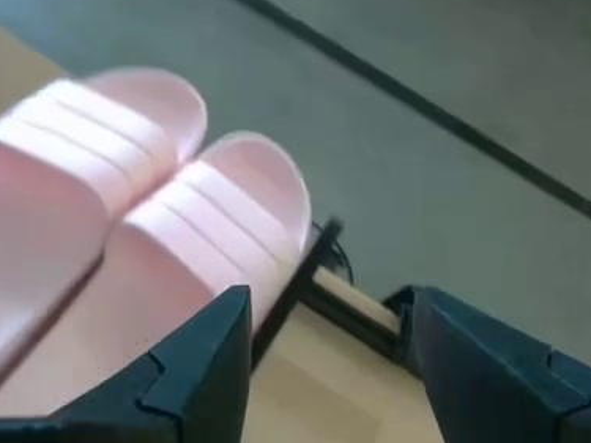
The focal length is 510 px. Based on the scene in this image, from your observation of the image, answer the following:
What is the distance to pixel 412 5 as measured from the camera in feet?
6.47

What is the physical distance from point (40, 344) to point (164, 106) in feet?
0.53

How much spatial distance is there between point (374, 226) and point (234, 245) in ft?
4.22

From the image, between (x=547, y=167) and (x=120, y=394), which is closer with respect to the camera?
(x=120, y=394)

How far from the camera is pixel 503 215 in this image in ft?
5.47

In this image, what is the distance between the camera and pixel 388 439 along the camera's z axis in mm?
456

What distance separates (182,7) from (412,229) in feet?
3.51

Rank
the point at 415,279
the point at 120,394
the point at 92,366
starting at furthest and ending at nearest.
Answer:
1. the point at 415,279
2. the point at 92,366
3. the point at 120,394

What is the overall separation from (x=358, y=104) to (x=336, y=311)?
1.34 meters

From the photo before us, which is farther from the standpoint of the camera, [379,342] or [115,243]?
[379,342]

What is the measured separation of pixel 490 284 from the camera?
5.064 ft

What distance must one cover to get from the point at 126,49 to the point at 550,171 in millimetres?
1485

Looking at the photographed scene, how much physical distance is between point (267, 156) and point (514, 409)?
27.1 centimetres

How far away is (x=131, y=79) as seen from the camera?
0.34 m

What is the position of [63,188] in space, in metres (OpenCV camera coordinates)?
(-0.131, -0.019, 0.290)

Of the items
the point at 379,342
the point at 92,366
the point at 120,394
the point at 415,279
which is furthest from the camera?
the point at 415,279

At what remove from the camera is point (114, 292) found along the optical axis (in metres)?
0.29

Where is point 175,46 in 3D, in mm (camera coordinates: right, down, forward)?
(-387, -567, 1658)

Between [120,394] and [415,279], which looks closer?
[120,394]

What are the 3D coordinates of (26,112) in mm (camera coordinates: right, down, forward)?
(-158, -64, 299)

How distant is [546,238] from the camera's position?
1.66 metres

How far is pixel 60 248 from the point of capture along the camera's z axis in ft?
0.94

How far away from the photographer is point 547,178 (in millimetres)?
1766
